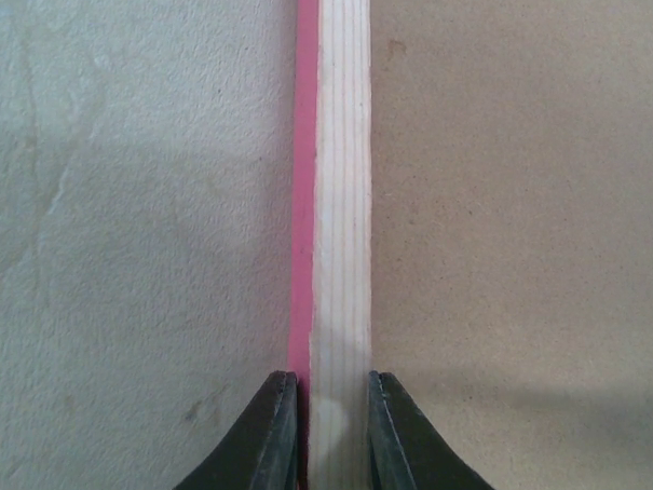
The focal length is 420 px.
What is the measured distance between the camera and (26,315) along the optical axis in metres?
0.09

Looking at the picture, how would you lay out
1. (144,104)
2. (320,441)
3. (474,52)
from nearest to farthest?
(320,441) → (144,104) → (474,52)

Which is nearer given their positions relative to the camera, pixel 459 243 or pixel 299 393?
pixel 299 393

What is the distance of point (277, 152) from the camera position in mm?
112

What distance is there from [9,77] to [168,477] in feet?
0.31

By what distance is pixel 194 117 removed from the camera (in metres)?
0.11

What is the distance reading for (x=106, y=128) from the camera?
98 mm

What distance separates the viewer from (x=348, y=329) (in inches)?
3.51

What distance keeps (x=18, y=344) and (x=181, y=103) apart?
0.214ft

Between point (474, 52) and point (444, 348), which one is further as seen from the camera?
point (474, 52)

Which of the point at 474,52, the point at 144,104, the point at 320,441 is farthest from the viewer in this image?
the point at 474,52

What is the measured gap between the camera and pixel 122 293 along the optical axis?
3.70 inches

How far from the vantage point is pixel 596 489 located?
0.390 ft

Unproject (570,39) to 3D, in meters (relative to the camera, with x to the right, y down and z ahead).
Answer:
(0.085, -0.072, 0.146)

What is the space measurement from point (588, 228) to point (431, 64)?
73mm

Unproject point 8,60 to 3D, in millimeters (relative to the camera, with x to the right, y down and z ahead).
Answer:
(-71, -41, 93)

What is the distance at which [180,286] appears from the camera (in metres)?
0.10

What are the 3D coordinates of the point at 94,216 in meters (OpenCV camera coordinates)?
(-0.052, -0.006, 0.095)

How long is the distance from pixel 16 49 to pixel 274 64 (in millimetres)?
60

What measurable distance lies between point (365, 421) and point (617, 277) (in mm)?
113

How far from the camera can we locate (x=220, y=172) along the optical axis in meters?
0.11

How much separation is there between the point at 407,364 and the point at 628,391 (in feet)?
0.26
